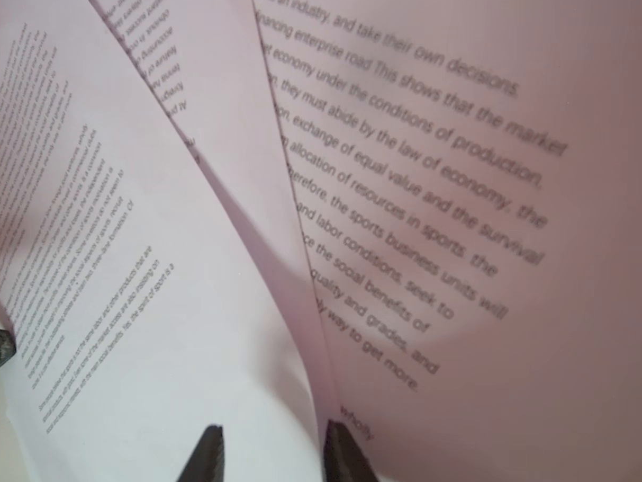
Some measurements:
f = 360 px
Which is the closer of the two, the point at (x=144, y=66) or the point at (x=582, y=436)? point at (x=582, y=436)
Which is the closer of the two, the point at (x=251, y=266) or the point at (x=423, y=87)? point at (x=423, y=87)
What depth would a depth sensor at the camera report for the point at (x=296, y=215)? Answer in centimetres. 10.6
